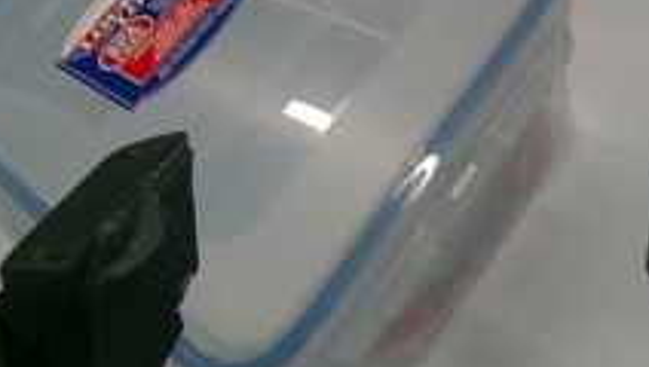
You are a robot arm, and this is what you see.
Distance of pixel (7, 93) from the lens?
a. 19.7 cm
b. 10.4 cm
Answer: a
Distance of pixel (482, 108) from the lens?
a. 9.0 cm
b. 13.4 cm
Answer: b
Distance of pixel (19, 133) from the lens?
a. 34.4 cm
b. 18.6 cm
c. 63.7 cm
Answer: b
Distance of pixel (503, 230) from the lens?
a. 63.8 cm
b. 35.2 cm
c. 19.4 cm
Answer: c
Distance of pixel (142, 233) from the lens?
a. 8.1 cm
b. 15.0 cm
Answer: a
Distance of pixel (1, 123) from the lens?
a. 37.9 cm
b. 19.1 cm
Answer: b
